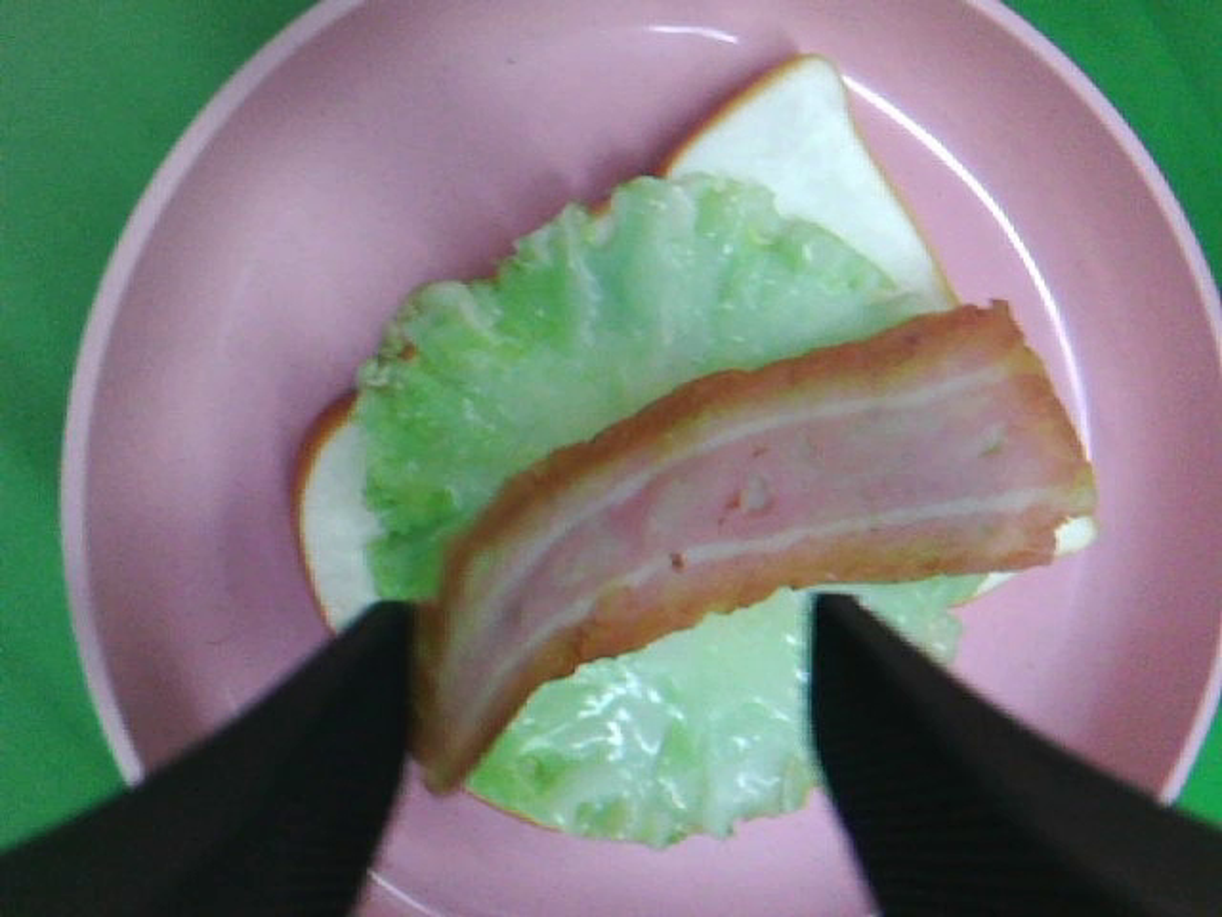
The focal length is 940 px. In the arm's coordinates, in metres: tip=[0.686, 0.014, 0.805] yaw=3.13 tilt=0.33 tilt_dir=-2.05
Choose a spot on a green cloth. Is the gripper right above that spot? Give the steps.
Green cloth: at (104, 81)
Going straight down, the gripper lands at: (600, 652)
Error right in the picture ≈ -0.081 m
Error up in the picture ≈ 0.086 m
Picture right, in the arm's axes = (cos(yaw), sin(yaw)) = (cos(3.13), sin(3.13)) = (-1.000, 0.012)
Picture up, in the arm's axes = (-sin(yaw), cos(yaw)) = (-0.012, -1.000)
Move = error right × picture right + error up × picture up = -0.081 × (-1.000, 0.012) + 0.086 × (-0.012, -1.000) = (0.080, -0.087) m
Target = tip + move = (0.686, 0.014) + (0.080, -0.087) = (0.766, -0.073) m
Length of the move = √(0.080² + (-0.087)²) = 0.118 m
Lined up (within 0.02 m)? 0.118 ≥ 0.02, so no
